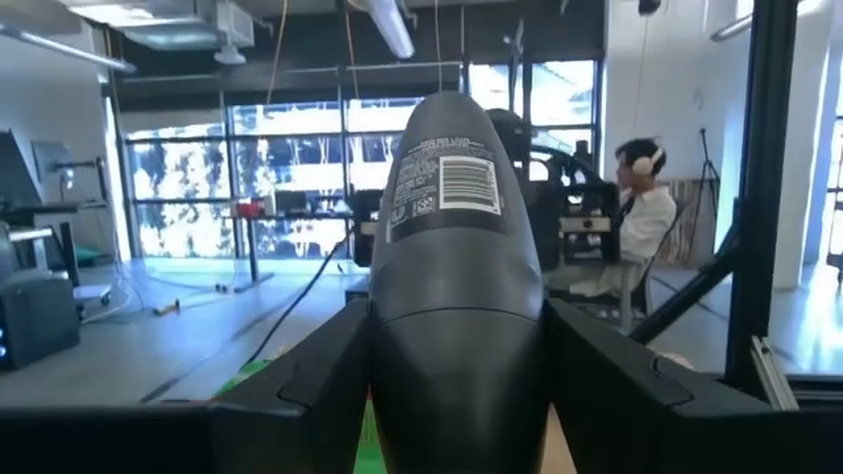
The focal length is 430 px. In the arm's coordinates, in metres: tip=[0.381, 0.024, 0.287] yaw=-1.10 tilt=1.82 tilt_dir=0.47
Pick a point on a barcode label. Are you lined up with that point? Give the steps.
Barcode label: pixel (466, 173)
Going straight down, the gripper lands at: (463, 315)
Error right in the picture ≈ 0.002 m
Error up in the picture ≈ 0.008 m
Picture right, in the arm's axes = (cos(yaw), sin(yaw)) = (cos(-1.10), sin(-1.10)) = (0.454, -0.891)
Picture up, in the arm's axes = (-sin(yaw), cos(yaw)) = (0.891, 0.454)
Move = error right · picture right + error up · picture up = 0.002 · (0.454, -0.891) + 0.008 · (0.891, 0.454) = (0.008, 0.002) m
New position = tip + move = (0.381, 0.024) + (0.008, 0.002) = (0.389, 0.026) m
Distance to move = √(0.008² + 0.002²) = 0.008 m
Lined up (within 0.02 m)? 0.008 < 0.02, so yes
